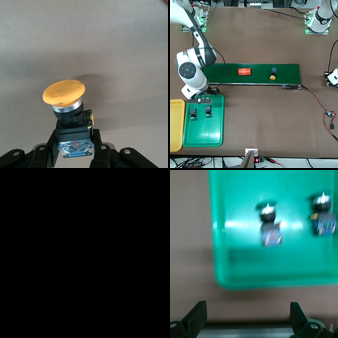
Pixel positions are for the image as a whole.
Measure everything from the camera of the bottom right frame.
- the green tray near x=237, y=272 distance from viewpoint: 28.6 cm
- offset from gripper axis to the green tray near x=237, y=272: Left 3.2 cm, then up 0.9 cm
